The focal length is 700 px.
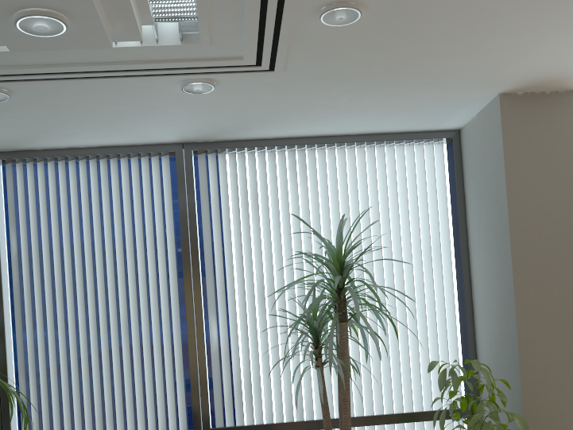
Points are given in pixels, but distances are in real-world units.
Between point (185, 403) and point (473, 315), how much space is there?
2428 millimetres

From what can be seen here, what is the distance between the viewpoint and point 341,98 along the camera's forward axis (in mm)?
4894

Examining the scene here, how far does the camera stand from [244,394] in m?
5.52

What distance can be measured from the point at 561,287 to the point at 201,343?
2.68m

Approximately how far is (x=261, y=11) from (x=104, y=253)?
278 cm

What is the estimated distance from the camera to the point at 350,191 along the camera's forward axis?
5836 mm

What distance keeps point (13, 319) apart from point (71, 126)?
1.62m

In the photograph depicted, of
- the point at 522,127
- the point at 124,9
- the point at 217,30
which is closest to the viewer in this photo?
the point at 124,9

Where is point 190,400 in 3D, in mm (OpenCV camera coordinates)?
(-774, 1477, 5479)

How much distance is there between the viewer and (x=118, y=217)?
18.5 feet

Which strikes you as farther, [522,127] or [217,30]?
[522,127]

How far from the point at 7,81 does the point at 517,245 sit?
3404 millimetres

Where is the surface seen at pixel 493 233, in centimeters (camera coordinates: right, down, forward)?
(152, 14, 517)

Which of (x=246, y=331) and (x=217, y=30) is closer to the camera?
(x=217, y=30)

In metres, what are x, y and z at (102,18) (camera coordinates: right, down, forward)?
(-0.79, -0.83, 3.18)

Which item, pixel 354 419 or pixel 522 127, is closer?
pixel 522 127

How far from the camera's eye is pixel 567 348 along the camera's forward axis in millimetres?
4759

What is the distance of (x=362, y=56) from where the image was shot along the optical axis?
4.20 metres

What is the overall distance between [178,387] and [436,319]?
2.16m

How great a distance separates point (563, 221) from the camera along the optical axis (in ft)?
16.1

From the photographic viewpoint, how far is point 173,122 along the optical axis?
16.9ft

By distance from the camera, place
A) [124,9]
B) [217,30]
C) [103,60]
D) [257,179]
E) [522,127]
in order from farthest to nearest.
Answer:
[257,179] > [522,127] > [103,60] > [217,30] > [124,9]

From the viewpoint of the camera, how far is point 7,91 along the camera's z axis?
4332 mm
